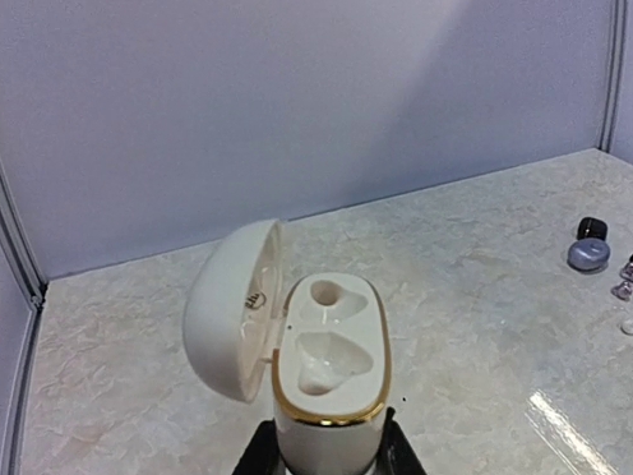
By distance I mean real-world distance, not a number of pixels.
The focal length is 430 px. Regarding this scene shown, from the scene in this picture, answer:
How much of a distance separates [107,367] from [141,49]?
37.7cm

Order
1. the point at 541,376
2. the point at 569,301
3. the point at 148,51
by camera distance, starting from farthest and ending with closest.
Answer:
the point at 148,51 > the point at 569,301 > the point at 541,376

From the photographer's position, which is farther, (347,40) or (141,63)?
(347,40)

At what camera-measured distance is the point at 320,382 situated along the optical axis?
0.264 ft

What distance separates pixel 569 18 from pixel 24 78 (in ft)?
3.07

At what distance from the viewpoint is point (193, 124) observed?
1.808 ft

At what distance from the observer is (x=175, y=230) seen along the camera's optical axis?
61.1 cm

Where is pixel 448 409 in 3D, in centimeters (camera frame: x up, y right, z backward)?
(-15.0, 11.3, -34.6)

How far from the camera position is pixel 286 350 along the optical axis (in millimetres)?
85

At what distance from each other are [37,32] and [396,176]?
1.890ft

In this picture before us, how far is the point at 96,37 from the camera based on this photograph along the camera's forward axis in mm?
452

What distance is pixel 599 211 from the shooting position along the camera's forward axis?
0.60 meters

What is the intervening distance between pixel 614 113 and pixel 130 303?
105.5 cm

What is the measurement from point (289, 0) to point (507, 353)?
498mm

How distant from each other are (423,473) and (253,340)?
0.135ft

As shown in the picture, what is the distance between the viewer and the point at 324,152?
0.64m

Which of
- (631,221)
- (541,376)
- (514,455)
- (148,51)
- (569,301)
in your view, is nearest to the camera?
(514,455)

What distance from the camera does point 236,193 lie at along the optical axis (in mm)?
619

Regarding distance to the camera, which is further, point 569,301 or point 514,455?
point 569,301

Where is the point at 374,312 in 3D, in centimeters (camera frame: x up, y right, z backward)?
(-1.7, 1.3, -9.8)

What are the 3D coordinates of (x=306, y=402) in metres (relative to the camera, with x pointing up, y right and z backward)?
(-0.029, -0.002, -0.074)

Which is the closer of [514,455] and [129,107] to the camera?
[514,455]

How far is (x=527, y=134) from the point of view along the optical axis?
0.78m
